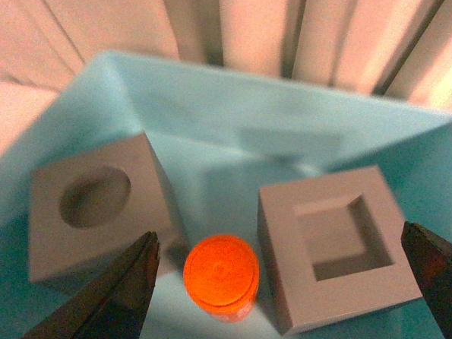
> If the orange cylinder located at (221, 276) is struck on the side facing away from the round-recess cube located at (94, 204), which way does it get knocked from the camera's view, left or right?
left
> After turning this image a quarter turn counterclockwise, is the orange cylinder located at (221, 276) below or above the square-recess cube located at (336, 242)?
below
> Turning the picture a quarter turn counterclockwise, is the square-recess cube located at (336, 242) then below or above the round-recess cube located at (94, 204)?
above
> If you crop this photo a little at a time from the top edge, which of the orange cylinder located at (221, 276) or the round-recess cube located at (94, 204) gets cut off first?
the round-recess cube
